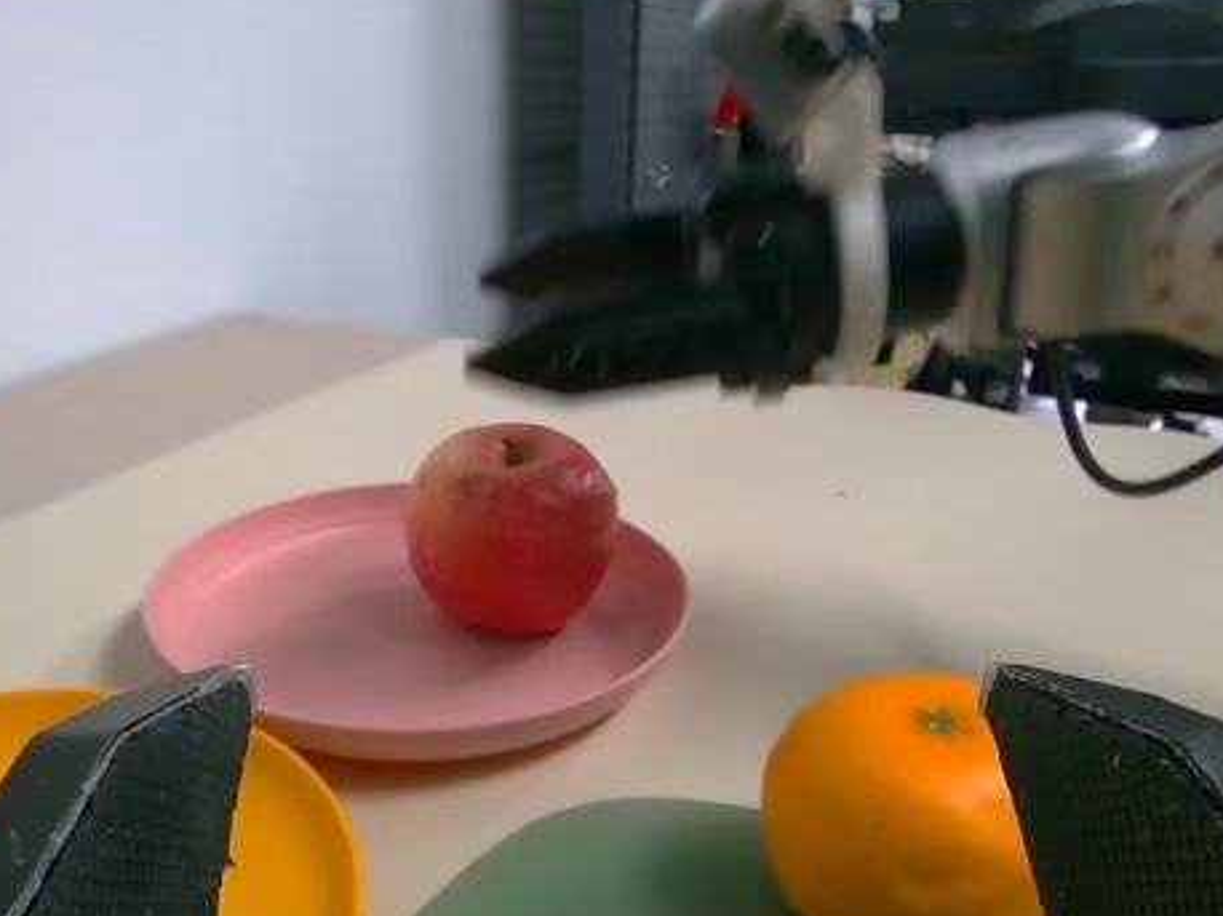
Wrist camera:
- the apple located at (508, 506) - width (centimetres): 7.3
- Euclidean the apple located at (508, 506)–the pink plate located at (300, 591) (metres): 0.100
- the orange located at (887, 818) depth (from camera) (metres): 0.226
